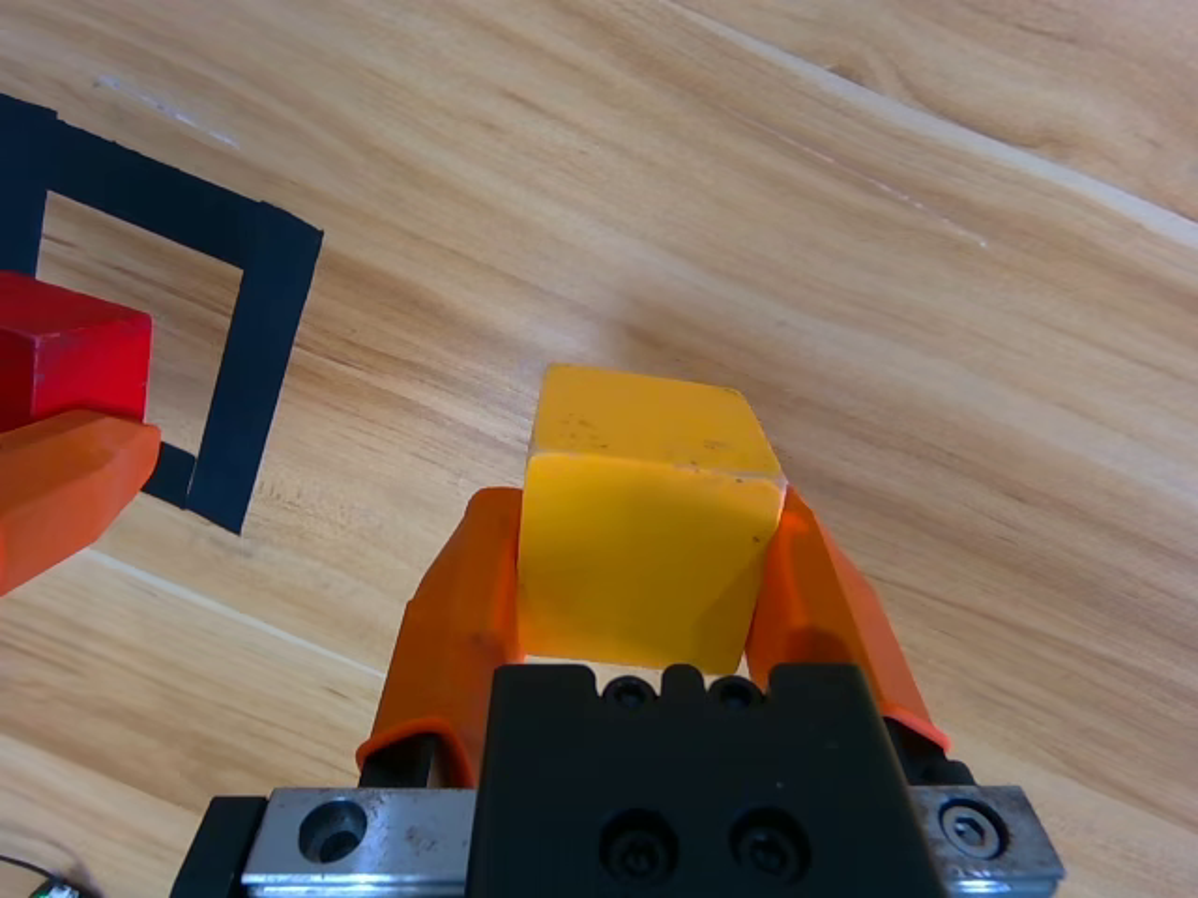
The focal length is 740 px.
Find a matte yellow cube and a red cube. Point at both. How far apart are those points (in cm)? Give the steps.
Matte yellow cube: at (656, 485), depth ~ 11.8 cm
Red cube: at (72, 347), depth ~ 16.0 cm
Gap across the image ~ 12.9 cm
Depth gap = 16.0 - 11.8 = 4.2 cm
Distance = sqrt(gap across the image**2 + depth gap**2) = sqrt(12.9**2 + 4.2**2) = 13.6 cm
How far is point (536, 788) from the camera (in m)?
0.069
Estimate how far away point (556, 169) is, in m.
0.195
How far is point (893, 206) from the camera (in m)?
0.189
